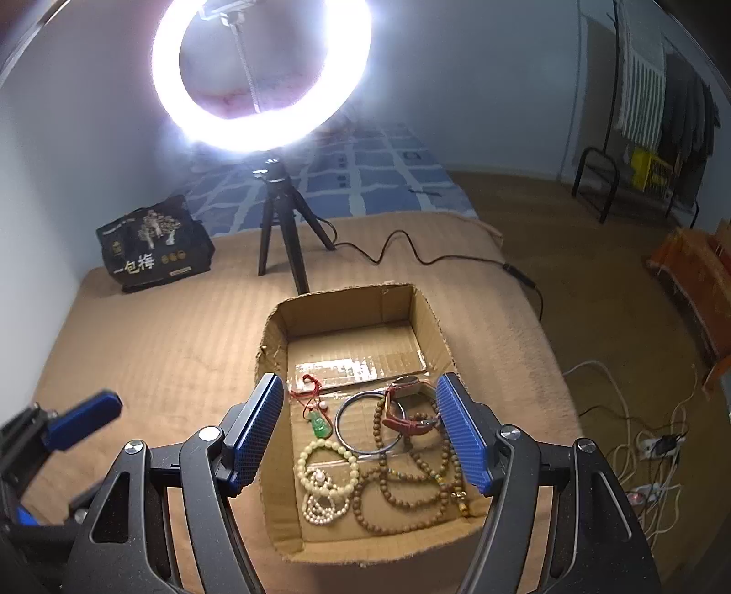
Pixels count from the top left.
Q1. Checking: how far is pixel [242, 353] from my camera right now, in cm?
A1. 33.4 centimeters

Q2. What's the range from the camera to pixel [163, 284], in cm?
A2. 44.7 centimeters

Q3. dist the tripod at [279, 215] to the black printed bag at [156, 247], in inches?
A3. 10.9 inches

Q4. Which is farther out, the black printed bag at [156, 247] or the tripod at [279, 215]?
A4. the black printed bag

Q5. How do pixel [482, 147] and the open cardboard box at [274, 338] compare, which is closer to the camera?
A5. the open cardboard box at [274, 338]

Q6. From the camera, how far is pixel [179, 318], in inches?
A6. 15.1 inches

